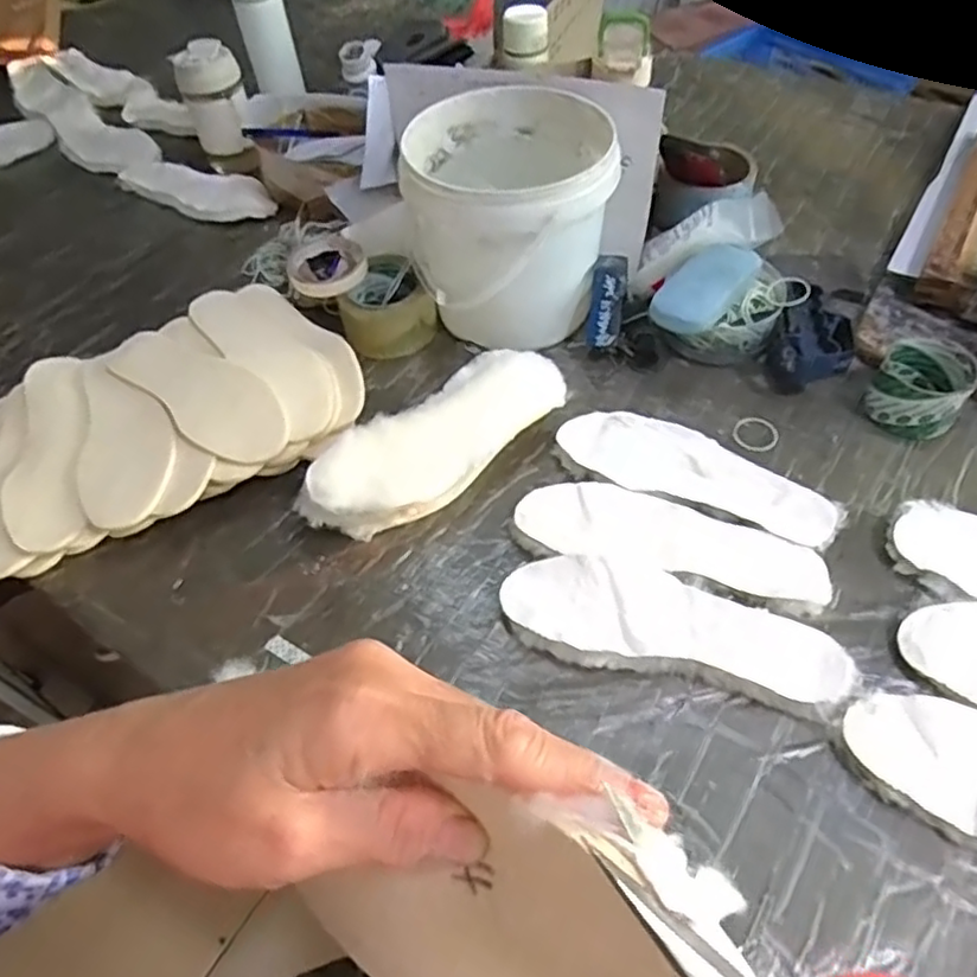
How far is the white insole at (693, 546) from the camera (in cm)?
63.2
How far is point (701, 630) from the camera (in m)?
0.572
